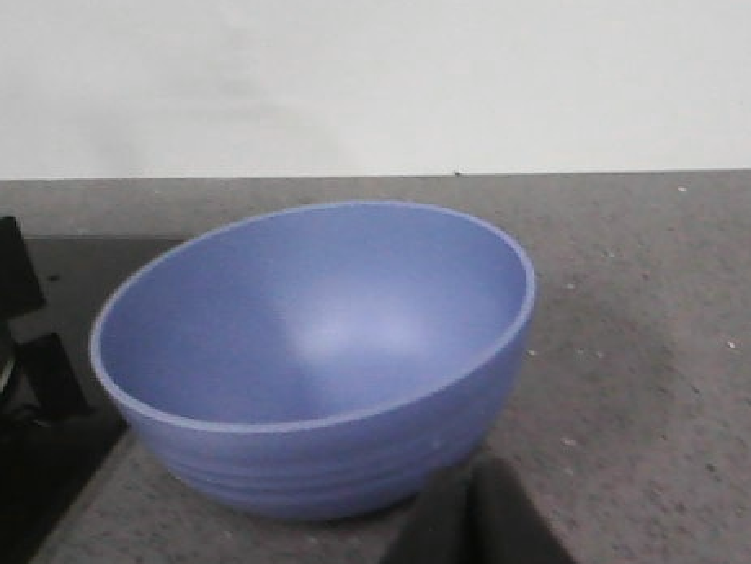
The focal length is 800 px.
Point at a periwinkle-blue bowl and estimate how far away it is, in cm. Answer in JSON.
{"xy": [314, 355], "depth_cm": 34.5}
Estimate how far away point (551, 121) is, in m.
0.53
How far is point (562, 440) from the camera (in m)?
0.31
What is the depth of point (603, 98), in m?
0.52
